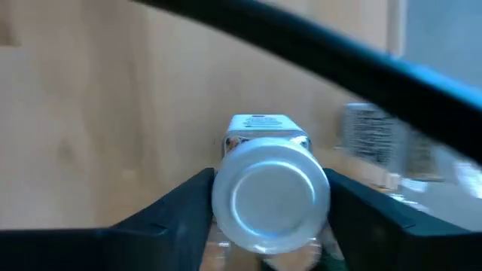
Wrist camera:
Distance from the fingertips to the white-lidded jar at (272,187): 0.9 inches.
